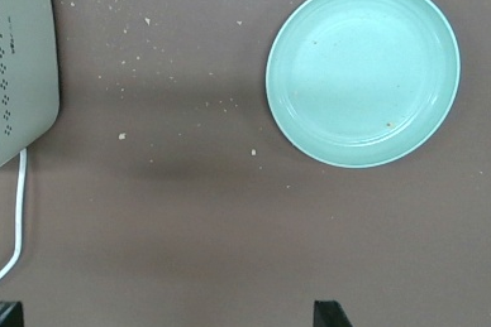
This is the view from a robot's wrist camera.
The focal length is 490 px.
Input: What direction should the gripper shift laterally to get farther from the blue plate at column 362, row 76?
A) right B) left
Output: B)
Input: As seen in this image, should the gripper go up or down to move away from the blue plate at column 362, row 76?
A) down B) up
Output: A)
